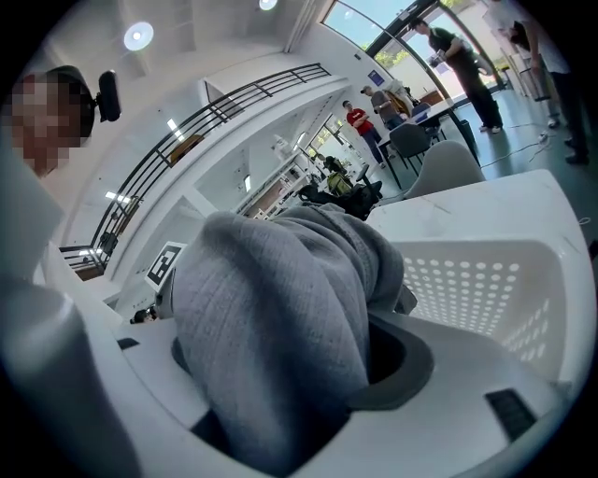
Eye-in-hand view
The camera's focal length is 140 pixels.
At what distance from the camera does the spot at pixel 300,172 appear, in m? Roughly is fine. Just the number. 2.69
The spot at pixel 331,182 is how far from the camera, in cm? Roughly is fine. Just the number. 210
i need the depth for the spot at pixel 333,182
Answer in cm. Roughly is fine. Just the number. 207
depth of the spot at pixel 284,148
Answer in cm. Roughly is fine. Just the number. 257
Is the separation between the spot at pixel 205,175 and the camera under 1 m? No
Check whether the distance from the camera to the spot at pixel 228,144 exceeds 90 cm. Yes
